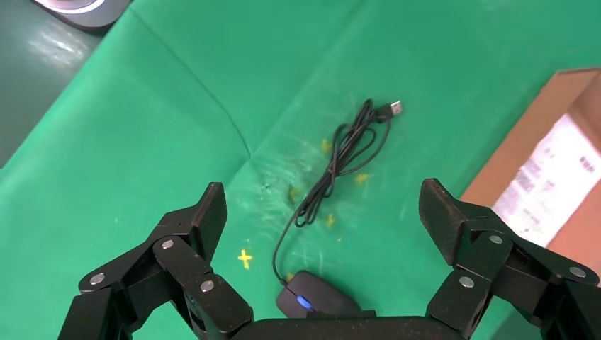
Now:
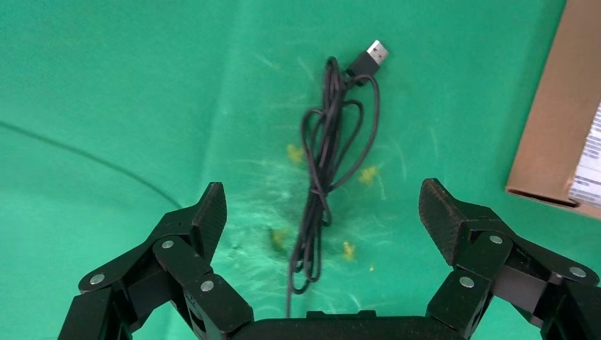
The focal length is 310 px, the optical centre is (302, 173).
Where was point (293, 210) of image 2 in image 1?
[309, 179]
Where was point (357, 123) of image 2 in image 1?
[369, 142]
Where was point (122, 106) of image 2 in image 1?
[243, 76]
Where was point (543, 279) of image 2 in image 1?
on the gripper
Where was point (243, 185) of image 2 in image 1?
[288, 152]
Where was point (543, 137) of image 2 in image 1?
[473, 199]
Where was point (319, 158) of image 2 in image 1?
[341, 153]
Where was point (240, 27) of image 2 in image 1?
[326, 61]
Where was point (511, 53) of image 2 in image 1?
[473, 141]
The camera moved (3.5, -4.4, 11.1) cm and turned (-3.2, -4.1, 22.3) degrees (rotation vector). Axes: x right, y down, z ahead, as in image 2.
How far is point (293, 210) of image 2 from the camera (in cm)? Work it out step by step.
In image 1: (309, 179)
Lens distortion: small
Without the rotation = (309, 179) rotated by (3.2, 4.1, -22.3) degrees = (329, 155)
Parallax in y = 155 - 210 = -55 px
Pixels from centre = 155 - 173 = -18 px
Depth = (focal length · move down - pixels from centre · move ahead) / parallax = (310 · (-4.4) - (-18) · 11.1) / (-55) = (-1364 - (-199.8)) / (-55) = -1164.2 / (-55) = 21.2 cm
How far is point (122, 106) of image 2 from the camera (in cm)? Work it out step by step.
In image 1: (243, 76)
Lens distortion: small
Without the rotation = (243, 76) rotated by (3.2, 4.1, -22.3) degrees = (229, 84)
Parallax in x = 229 - 122 = 107 px
Pixels from centre = 229 - 302 = -73 px
Depth = (focal length · move right - pixels from centre · move ahead) / parallax = (310 · 3.5 - (-73) · 11.1) / 107 = (1085 - (-810.3)) / 107 = 1895.3 / 107 = 17.7 cm
